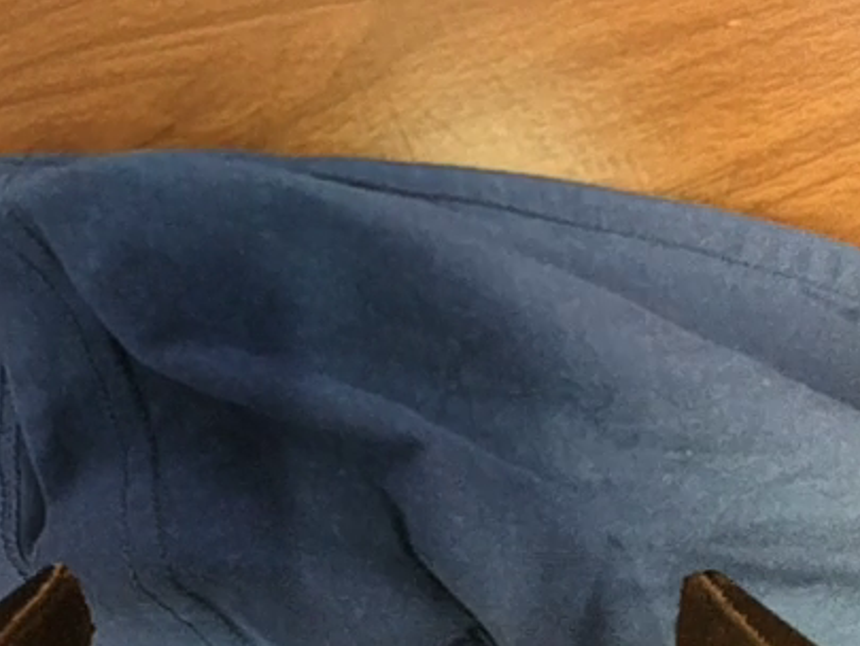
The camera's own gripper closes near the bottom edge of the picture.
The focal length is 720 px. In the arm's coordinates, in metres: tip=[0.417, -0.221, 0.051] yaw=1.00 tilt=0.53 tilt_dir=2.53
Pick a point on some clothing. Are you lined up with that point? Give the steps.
Clothing: pixel (383, 447)
Going straight down, the gripper lands at: (379, 575)
Offset right in the picture ~ 0.000 m
Offset up in the picture ~ 0.022 m
Picture right, in the arm's axes = (cos(yaw), sin(yaw)) = (cos(1.00), sin(1.00)) = (0.540, 0.841)
Picture up, in the arm's axes = (-sin(yaw), cos(yaw)) = (-0.841, 0.540)
Move = offset right * picture right + offset up * picture up = 0.000 * (0.540, 0.841) + 0.022 * (-0.841, 0.540) = (-0.019, 0.012) m
Target = tip + move = (0.417, -0.221) + (-0.019, 0.012) = (0.398, -0.209) m
Length of the move = sqrt((-0.019)**2 + 0.012**2) = 0.022 m
Lined up (within 0.02 m)? 0.022 >= 0.02, so no
